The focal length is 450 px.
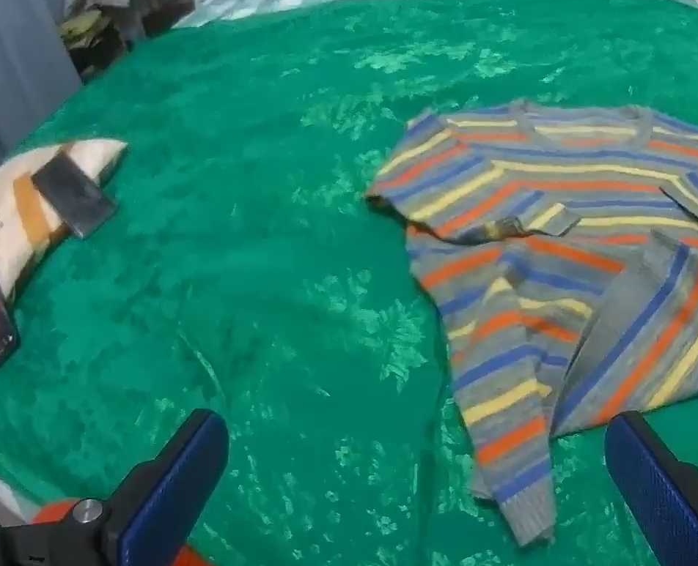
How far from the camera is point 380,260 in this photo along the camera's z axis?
40.3 cm

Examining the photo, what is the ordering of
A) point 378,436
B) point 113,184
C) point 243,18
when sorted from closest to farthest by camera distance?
point 378,436
point 113,184
point 243,18

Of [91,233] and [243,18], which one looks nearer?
[91,233]

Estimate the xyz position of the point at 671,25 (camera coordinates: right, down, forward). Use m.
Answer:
(0.658, -0.558, 0.657)

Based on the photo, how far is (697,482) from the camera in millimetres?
64

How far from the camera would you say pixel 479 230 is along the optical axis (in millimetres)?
383

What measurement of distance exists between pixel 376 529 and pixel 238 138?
523 millimetres

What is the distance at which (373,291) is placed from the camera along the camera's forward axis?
0.38 metres

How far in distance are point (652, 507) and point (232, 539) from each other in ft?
0.94

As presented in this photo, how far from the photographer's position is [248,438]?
12.75 inches

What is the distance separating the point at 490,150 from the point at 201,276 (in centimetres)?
33.6

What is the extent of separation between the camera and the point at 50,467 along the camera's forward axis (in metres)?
0.34

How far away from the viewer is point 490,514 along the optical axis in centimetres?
25.2

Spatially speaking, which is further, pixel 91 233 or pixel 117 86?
pixel 117 86

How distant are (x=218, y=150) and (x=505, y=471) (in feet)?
1.76

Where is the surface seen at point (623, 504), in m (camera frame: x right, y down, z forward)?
(0.173, 0.146, 0.228)

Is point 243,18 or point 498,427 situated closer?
point 498,427

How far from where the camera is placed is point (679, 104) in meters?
0.47

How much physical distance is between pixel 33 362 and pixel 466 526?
48.3cm

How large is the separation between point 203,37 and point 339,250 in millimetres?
953

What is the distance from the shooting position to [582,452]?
25.8 centimetres

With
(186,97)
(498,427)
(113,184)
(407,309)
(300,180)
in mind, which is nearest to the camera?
(498,427)

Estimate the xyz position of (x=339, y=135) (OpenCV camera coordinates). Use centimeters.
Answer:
(-1.6, -18.5, 54.7)
